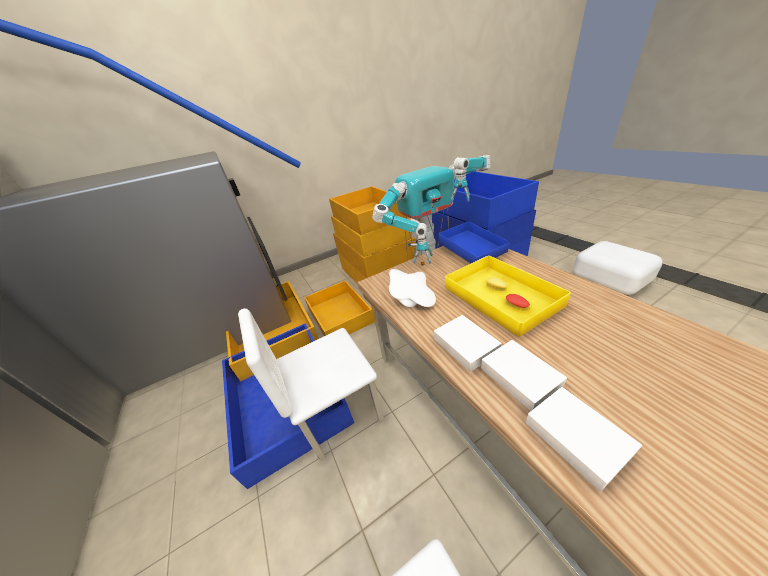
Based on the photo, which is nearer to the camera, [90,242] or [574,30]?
[90,242]

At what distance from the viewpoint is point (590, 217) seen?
377.6cm

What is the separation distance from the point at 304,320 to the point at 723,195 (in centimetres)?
585.4

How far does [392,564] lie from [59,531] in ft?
5.66

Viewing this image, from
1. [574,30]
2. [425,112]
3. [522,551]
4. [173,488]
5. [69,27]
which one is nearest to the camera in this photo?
[522,551]

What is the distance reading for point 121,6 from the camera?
2.12 m

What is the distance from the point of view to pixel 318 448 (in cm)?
157.5

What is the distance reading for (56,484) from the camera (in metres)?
1.48

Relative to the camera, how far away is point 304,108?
3020mm

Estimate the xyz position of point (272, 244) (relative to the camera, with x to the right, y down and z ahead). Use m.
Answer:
(-1.444, -0.563, 3.501)

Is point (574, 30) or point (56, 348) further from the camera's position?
point (574, 30)

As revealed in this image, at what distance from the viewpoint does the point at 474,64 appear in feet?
12.41

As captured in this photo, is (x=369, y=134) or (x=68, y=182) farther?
(x=369, y=134)

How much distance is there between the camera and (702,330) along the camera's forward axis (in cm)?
114.6

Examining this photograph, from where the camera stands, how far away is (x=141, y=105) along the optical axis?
2.40m

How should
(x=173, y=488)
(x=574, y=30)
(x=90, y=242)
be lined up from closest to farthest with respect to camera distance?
(x=173, y=488) → (x=90, y=242) → (x=574, y=30)

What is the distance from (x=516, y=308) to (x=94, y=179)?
3082 millimetres

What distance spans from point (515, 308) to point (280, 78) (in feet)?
10.49

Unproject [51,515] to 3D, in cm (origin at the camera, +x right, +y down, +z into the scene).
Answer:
(-171.7, 117.5, 139.6)

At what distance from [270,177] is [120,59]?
1.39 metres

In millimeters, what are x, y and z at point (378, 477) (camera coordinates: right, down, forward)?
(-31, 1078, 1537)

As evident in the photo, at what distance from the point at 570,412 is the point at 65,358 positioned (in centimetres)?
300.0

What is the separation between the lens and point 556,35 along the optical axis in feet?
13.93
